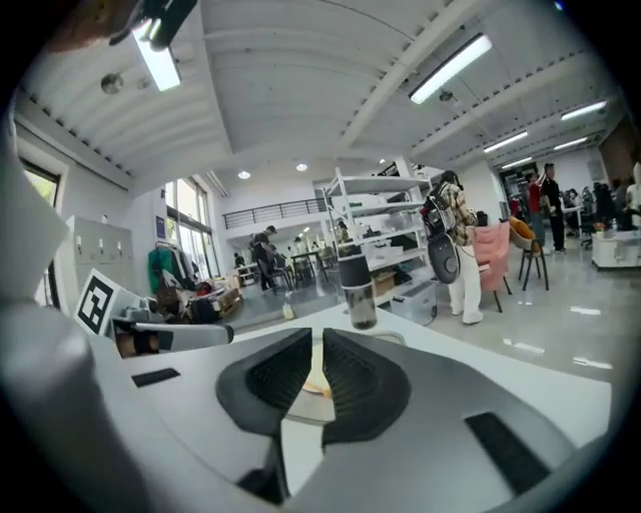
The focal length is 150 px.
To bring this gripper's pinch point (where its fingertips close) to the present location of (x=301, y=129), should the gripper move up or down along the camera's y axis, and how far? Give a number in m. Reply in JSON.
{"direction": "up", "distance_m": 2.031}

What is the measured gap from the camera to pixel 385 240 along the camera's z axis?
185.2 centimetres

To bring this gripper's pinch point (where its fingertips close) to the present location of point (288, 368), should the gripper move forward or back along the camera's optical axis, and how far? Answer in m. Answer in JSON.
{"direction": "back", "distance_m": 0.029}

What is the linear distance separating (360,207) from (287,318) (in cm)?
182.1

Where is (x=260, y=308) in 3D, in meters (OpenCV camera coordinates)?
(-1.021, 0.943, 2.483)

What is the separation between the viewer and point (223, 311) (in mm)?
2300

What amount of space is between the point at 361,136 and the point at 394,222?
1.765 metres

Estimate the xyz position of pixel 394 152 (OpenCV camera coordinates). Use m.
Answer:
(1.624, -2.204, 2.726)

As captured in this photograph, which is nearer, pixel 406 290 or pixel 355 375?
pixel 355 375

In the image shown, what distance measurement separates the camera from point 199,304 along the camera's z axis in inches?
75.86

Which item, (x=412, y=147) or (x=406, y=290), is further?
(x=412, y=147)

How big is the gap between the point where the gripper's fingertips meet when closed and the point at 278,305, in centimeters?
261.3

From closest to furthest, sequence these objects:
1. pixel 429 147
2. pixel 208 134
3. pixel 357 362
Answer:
pixel 357 362 < pixel 208 134 < pixel 429 147

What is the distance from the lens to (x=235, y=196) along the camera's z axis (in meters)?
4.970

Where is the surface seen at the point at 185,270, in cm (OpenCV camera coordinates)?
(-263.6, 30.9, 242.1)

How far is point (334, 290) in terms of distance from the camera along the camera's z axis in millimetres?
2716

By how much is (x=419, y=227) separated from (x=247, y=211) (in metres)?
5.228

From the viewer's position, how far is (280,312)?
2178 mm

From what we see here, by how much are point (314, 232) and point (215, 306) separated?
4201 millimetres

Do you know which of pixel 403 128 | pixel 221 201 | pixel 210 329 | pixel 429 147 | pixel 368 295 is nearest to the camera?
pixel 210 329

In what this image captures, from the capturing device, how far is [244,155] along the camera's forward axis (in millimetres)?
1959

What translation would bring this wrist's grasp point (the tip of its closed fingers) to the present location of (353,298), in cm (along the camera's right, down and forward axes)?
(10.5, 7.3, 31.7)

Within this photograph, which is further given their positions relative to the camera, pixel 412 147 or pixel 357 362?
pixel 412 147

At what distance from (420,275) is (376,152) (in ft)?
8.157

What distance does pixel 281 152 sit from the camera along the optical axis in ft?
7.074

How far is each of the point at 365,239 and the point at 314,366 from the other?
174.6 centimetres

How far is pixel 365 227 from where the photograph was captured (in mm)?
2286
